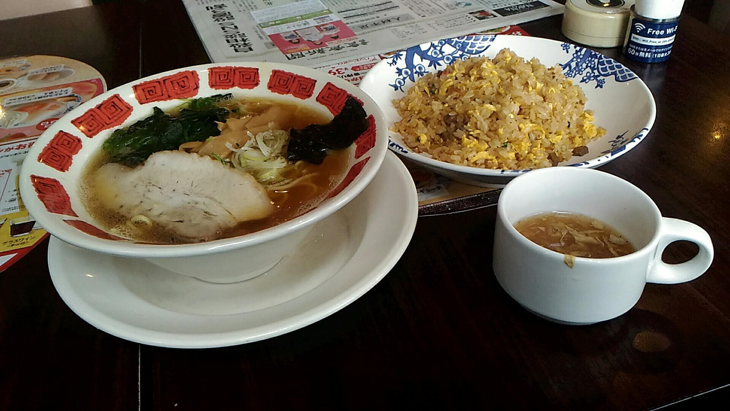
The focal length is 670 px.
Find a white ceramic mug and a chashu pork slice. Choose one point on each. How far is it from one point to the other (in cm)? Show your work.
White ceramic mug: pixel (587, 274), depth ~ 33.1 cm
Chashu pork slice: pixel (184, 193), depth ~ 39.6 cm
Offset in the image plane ~ 22.1 cm
Depth offset = 39.6 - 33.1 = 6.5 cm
Distance = sqrt(offset in the image plane**2 + depth offset**2) = sqrt(22.1**2 + 6.5**2) = 23.0 cm
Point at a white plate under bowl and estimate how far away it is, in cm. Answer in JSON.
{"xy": [253, 299], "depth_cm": 37.6}
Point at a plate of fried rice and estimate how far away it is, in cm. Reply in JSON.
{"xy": [509, 105], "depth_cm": 48.0}
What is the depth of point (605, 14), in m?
0.639
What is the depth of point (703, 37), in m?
0.674
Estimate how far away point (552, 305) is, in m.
0.350
